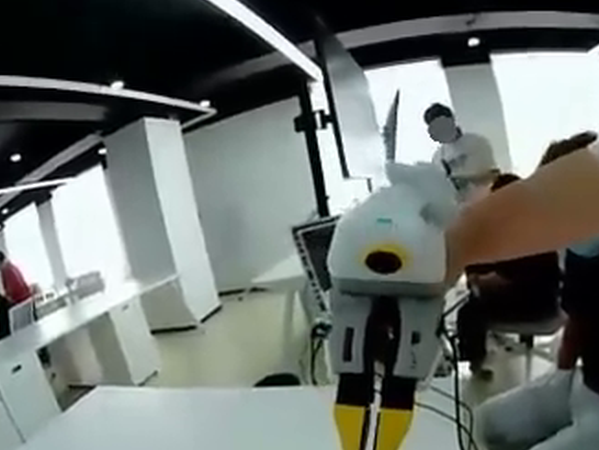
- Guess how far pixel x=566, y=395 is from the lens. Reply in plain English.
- I'd say 2.6 feet.
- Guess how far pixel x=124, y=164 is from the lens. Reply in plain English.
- I'd say 14.7 feet.
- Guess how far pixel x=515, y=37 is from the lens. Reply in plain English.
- I'd say 12.7 feet.
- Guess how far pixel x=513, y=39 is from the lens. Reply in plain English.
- I'd say 12.8 feet.
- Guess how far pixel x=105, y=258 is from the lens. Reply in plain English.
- I'd say 16.9 feet.
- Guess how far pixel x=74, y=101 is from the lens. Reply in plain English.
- I'd say 11.5 feet.
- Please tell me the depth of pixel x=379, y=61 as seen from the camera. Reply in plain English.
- Approximately 14.7 feet.
